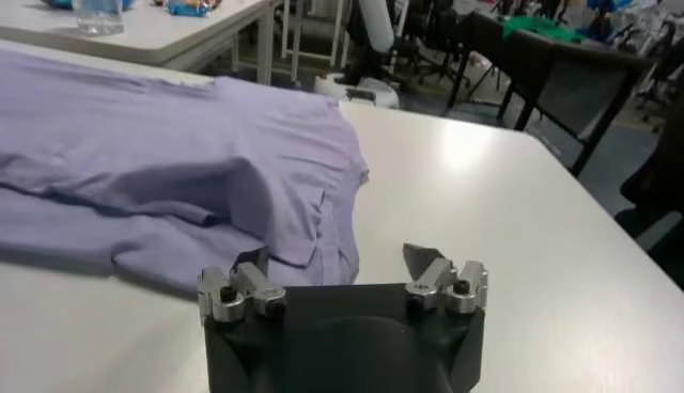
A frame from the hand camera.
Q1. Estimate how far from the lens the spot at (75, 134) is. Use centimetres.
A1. Maybe 33 cm.

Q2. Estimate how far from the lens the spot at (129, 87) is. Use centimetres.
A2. Maybe 43 cm.

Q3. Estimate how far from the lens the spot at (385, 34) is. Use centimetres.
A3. Maybe 201 cm.

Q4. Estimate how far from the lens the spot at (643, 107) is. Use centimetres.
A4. Maybe 406 cm.

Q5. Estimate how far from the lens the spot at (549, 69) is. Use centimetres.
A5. Maybe 182 cm.

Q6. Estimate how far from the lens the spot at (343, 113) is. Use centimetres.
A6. Maybe 48 cm.

